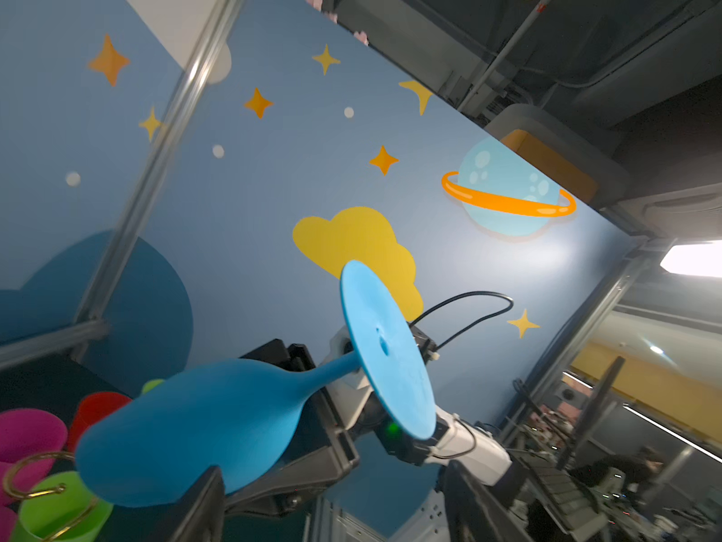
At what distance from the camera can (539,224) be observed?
745 millimetres

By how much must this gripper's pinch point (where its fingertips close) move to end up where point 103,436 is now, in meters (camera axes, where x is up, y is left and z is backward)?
(-0.019, 0.123, -0.050)

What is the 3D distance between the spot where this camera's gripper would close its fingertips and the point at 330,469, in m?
0.126

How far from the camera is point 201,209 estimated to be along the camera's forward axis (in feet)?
2.288

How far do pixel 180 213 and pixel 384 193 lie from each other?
0.480m

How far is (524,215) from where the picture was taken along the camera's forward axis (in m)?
0.742

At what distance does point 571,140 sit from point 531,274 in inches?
81.79

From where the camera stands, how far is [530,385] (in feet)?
2.465

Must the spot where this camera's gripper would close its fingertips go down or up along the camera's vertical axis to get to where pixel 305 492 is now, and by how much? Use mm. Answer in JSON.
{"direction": "down", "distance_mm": 86}

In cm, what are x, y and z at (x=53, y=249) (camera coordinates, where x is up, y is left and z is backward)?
(4.0, 58.7, -53.5)

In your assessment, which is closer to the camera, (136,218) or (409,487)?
(136,218)

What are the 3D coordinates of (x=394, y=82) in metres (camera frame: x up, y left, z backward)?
(0.372, -0.066, -0.704)

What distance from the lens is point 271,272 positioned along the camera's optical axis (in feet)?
2.356

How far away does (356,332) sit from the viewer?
143 mm

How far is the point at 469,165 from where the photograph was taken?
2.384 ft

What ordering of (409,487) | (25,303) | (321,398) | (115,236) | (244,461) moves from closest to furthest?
(244,461)
(321,398)
(25,303)
(115,236)
(409,487)

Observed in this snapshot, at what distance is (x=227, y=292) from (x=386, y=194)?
43.6 centimetres

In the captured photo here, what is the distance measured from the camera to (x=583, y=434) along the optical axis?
0.613 meters

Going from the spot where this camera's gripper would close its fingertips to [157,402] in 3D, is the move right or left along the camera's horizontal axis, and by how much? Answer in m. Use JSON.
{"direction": "left", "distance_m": 0.097}

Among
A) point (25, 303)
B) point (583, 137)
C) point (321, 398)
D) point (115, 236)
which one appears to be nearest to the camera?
point (321, 398)

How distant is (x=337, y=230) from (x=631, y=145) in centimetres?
285.8

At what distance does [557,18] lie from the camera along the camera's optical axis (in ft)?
8.291

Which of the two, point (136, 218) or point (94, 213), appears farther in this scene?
point (136, 218)

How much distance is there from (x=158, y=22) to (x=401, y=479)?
1035mm

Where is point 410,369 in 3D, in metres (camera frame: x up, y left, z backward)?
(-0.057, -0.029, -0.184)

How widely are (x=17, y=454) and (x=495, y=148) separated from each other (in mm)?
960

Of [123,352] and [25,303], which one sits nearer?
[25,303]
